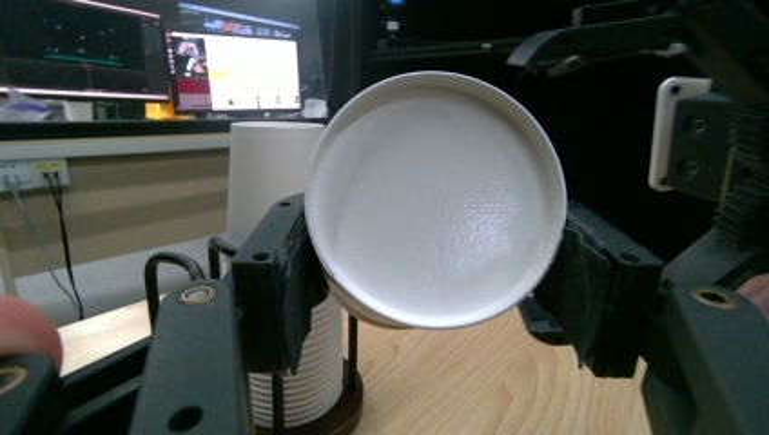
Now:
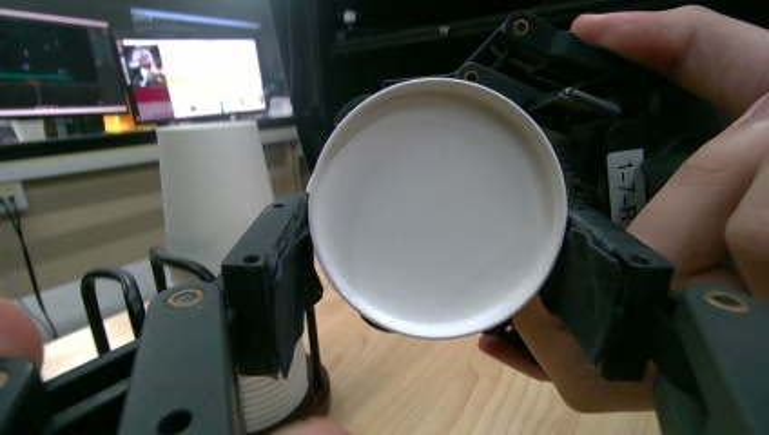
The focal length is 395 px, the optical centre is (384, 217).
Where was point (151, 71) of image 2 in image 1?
[195, 63]
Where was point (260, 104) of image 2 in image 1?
[295, 103]
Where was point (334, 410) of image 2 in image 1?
[366, 415]
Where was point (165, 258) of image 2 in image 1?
[225, 247]
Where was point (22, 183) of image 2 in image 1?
[67, 161]
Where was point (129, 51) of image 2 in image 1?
[177, 43]
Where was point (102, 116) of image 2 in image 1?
[144, 103]
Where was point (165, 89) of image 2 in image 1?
[207, 82]
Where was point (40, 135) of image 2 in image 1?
[88, 116]
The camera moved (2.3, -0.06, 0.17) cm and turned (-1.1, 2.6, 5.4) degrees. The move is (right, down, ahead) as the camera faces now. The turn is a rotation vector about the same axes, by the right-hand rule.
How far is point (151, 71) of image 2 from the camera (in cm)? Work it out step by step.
Match in image 1: (195, 63)
Lens distortion: small
Corrected for the turn = (195, 63) rotated by (1.1, -2.6, -5.4) degrees = (156, 70)
Disparity in x = 156 − 151 = 5 px, too small to triangulate
Depth ≈ 169.0 cm
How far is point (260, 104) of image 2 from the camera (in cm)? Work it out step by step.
Match in image 1: (295, 103)
Lens distortion: small
Corrected for the turn = (295, 103) rotated by (1.1, -2.6, -5.4) degrees = (264, 103)
Disparity in x = 264 − 260 = 4 px, too small to triangulate
Depth ≈ 210.0 cm
